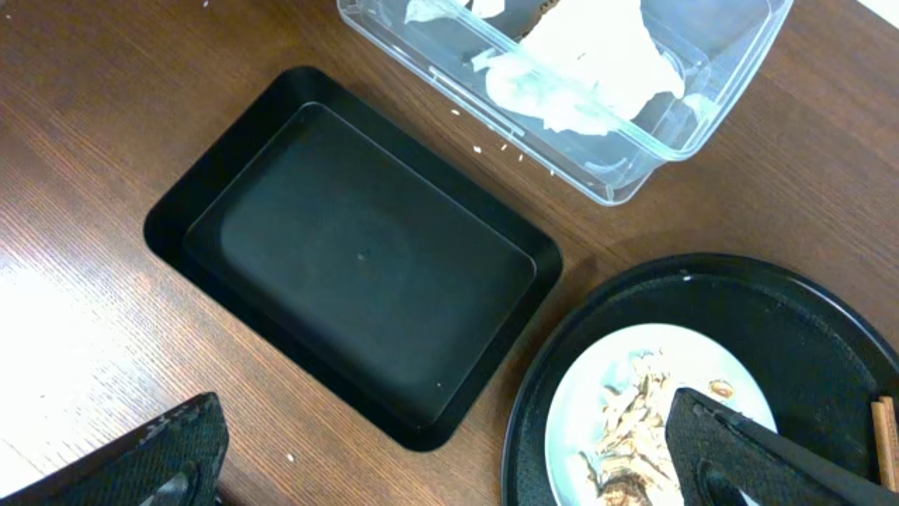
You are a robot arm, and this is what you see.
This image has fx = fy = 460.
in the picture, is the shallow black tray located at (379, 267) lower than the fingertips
no
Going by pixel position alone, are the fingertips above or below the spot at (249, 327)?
below
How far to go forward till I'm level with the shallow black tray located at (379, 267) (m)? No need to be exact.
0.26m
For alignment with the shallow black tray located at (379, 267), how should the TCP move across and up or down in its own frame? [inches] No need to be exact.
left by 2in; down by 4in
